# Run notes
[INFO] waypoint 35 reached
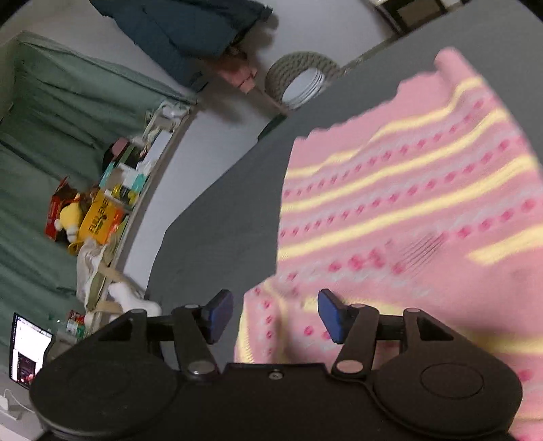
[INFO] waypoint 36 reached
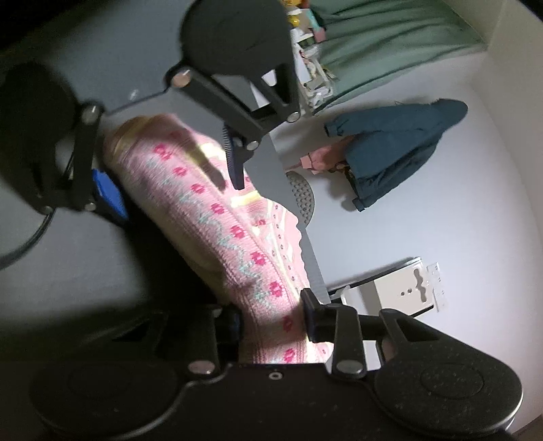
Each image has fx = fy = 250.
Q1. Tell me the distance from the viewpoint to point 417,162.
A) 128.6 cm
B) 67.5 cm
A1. A

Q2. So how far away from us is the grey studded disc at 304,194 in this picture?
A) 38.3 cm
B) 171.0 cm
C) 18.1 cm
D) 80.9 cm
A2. B

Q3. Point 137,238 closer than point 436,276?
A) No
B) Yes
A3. B

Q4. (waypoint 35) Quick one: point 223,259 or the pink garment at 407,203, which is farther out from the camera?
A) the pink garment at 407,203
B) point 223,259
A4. B

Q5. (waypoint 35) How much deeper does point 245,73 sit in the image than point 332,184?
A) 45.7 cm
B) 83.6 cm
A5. B

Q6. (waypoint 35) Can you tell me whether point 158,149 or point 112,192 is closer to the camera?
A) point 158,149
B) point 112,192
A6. B

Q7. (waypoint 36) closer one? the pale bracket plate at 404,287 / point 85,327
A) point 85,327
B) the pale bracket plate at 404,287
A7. A

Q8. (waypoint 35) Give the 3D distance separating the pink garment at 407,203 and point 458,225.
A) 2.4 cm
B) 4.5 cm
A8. B

